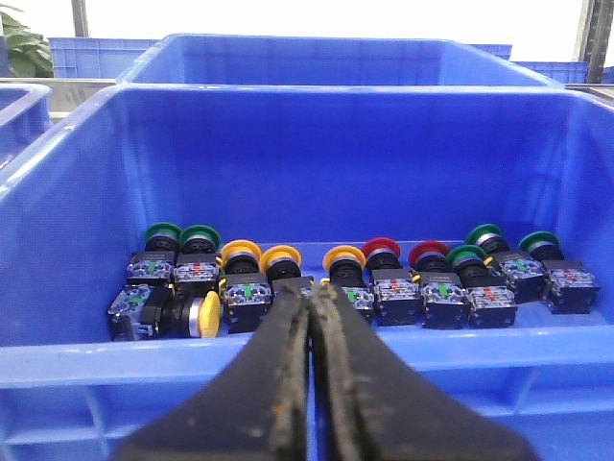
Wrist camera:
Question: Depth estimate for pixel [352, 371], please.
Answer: ~2.9 inches

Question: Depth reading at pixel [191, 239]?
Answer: ~16.6 inches

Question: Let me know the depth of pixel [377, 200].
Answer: ~18.3 inches

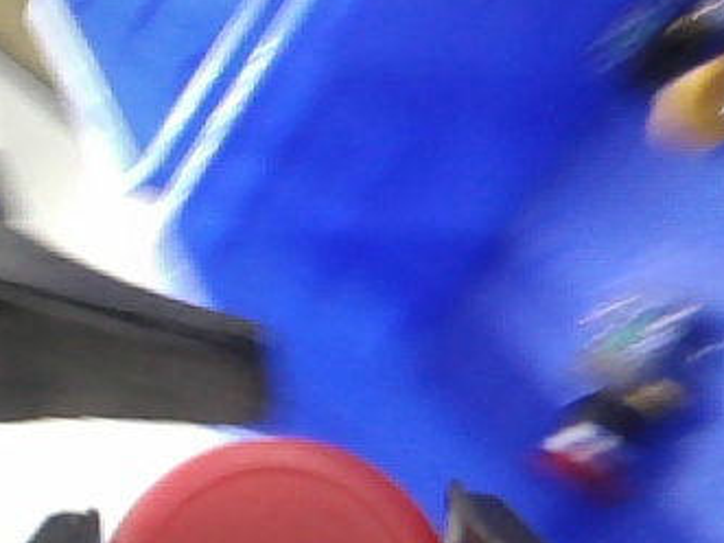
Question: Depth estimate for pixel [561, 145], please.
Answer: ~21.1 inches

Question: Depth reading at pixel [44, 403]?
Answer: ~7.8 inches

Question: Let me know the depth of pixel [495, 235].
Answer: ~21.5 inches

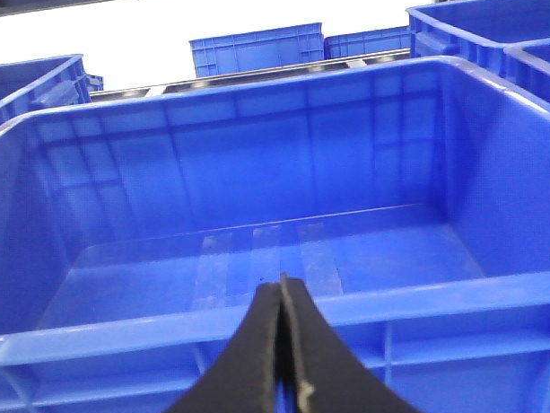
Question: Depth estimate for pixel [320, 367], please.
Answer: ~3.0 inches

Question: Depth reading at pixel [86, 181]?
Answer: ~18.1 inches

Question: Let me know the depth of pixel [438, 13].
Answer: ~26.9 inches

